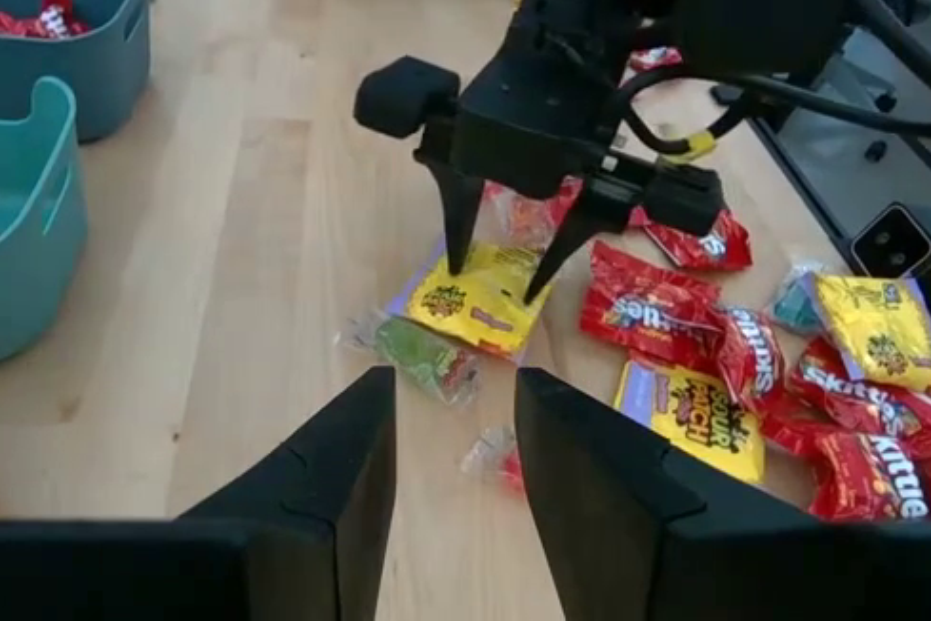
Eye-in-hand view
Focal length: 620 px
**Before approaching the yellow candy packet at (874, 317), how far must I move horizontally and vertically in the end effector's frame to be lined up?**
Move 256 mm to the right and 83 mm down.

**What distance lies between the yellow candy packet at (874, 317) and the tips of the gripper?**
Estimated at 354 mm.

